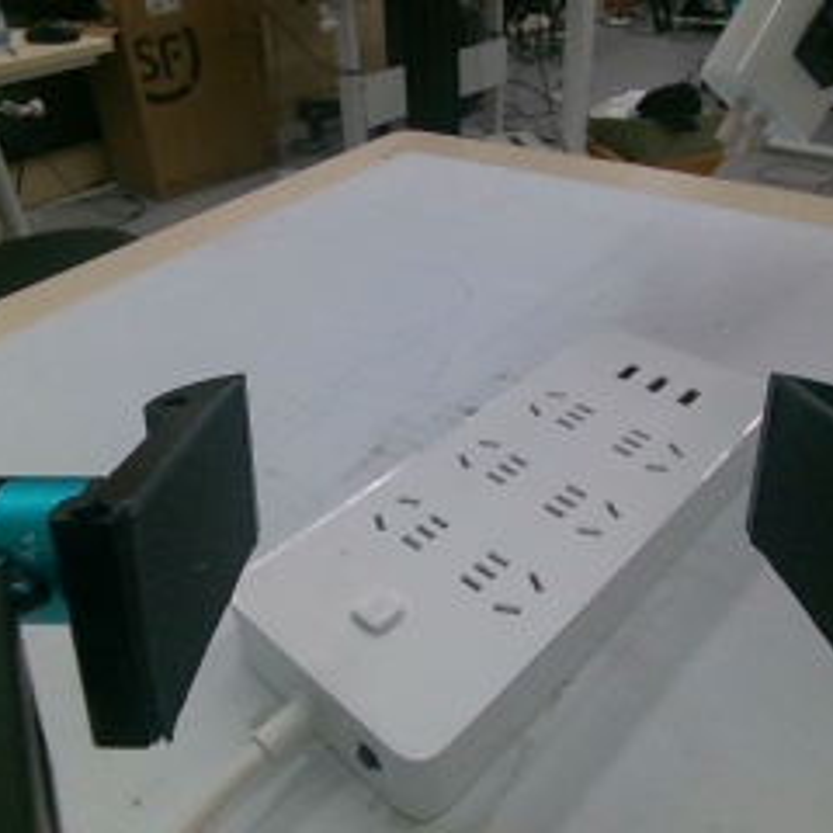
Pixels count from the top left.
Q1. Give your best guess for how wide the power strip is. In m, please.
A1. 0.089 metres.

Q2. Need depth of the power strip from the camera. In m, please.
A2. 0.242 metres.

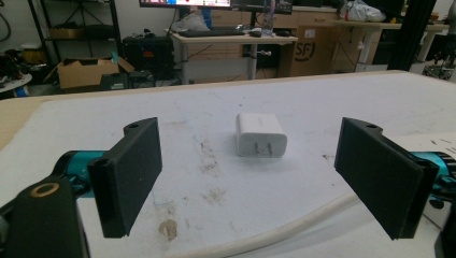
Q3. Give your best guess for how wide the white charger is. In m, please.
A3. 0.047 metres.

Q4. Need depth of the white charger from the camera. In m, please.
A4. 0.219 metres.

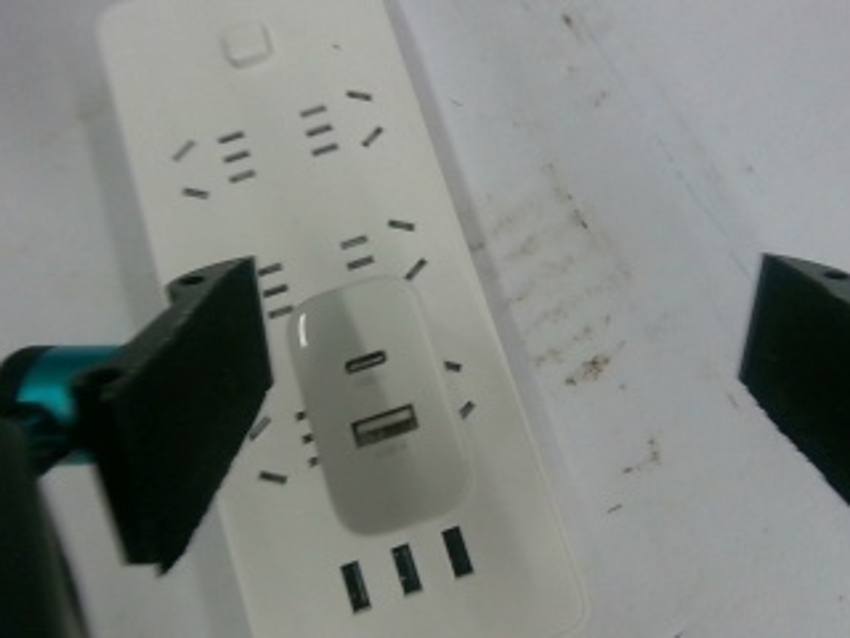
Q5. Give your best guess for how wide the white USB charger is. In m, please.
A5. 0.037 metres.

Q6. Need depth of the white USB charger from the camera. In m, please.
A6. 0.157 metres.

